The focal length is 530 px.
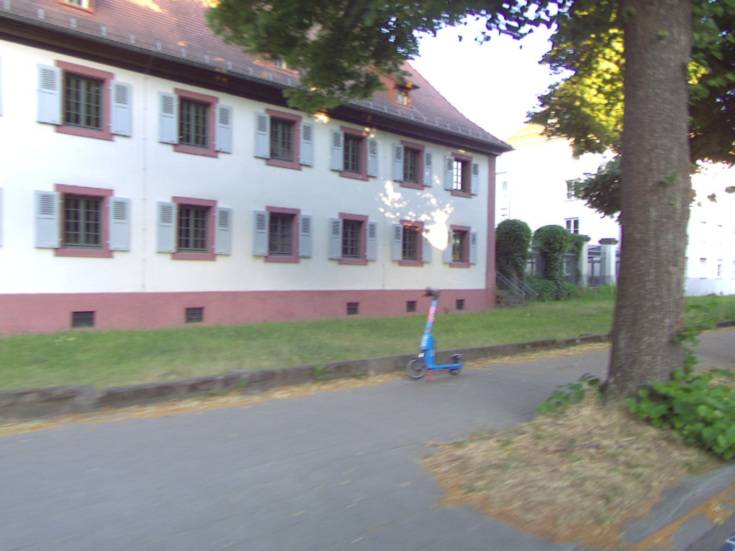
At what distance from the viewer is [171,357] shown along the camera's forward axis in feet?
25.8

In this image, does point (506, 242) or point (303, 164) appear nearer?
point (303, 164)

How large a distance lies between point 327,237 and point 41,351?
11086 mm

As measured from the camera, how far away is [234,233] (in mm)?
15942

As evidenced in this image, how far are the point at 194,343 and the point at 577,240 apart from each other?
26.3 m

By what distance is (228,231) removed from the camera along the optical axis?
1577cm

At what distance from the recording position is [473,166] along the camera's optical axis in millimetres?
23820

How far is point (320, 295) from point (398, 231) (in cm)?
441

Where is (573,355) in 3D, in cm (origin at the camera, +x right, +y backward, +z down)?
(367, -1003, 137)

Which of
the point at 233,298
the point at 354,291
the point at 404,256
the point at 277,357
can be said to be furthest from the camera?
the point at 404,256

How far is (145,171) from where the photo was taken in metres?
14.1

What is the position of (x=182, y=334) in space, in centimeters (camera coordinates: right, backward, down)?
(-377, -1053, 116)

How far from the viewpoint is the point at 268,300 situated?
16.8 m

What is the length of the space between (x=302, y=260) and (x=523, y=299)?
12.1 meters

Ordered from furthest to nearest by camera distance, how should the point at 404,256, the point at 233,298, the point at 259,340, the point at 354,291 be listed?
the point at 404,256, the point at 354,291, the point at 233,298, the point at 259,340

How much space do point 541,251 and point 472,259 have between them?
6259 mm

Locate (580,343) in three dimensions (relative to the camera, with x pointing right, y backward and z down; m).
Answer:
(4.35, -11.47, 1.35)

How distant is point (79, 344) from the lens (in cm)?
891

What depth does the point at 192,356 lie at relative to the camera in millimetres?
7790

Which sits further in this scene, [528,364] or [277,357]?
[528,364]

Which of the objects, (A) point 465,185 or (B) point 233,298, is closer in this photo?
(B) point 233,298

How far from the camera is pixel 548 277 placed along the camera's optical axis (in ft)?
92.3

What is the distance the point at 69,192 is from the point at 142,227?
2009mm
